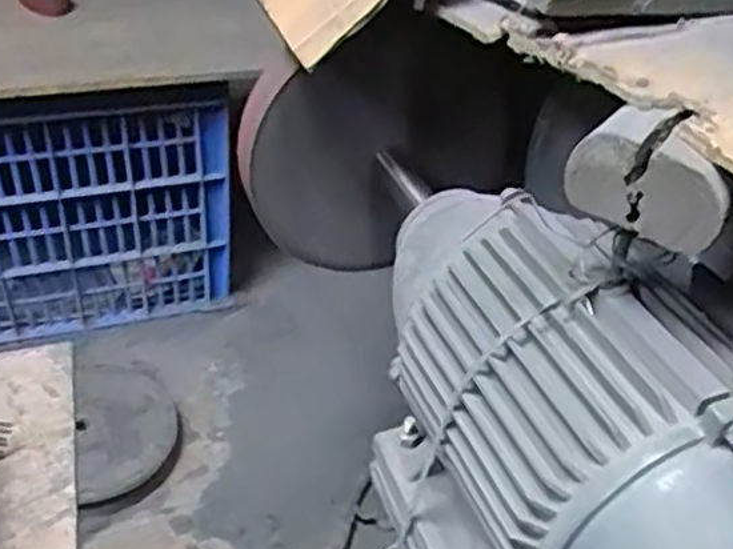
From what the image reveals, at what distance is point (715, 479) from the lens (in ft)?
1.48

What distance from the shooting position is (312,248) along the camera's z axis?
1.01 m

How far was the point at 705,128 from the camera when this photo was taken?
0.46m

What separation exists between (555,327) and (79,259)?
1.16m

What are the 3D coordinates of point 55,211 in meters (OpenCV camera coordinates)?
(-0.537, -0.109, 1.424)

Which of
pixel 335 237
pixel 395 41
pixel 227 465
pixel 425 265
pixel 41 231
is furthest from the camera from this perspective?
pixel 41 231

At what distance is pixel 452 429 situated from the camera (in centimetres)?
56.6

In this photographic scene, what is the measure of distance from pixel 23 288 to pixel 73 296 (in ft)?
0.30

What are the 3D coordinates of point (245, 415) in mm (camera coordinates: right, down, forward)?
(-203, 237, 1393)

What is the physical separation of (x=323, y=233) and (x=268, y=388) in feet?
1.69

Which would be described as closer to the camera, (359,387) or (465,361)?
(465,361)

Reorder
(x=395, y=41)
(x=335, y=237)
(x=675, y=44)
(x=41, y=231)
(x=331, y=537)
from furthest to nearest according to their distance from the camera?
(x=41, y=231) → (x=331, y=537) → (x=335, y=237) → (x=395, y=41) → (x=675, y=44)

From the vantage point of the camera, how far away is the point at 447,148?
37.66 inches

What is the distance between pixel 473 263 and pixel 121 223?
1.04 metres

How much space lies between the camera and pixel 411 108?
91.0 cm

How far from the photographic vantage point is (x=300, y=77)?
2.678ft

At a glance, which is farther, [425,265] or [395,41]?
[395,41]

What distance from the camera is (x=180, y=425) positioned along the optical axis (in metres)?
1.27

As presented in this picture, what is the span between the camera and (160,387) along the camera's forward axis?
1.42m

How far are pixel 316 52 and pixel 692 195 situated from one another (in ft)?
1.24

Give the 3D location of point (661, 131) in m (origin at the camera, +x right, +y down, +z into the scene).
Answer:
(0.164, -0.080, 0.466)

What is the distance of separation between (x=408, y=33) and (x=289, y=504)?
72.0 centimetres

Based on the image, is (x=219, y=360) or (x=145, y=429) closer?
(x=145, y=429)
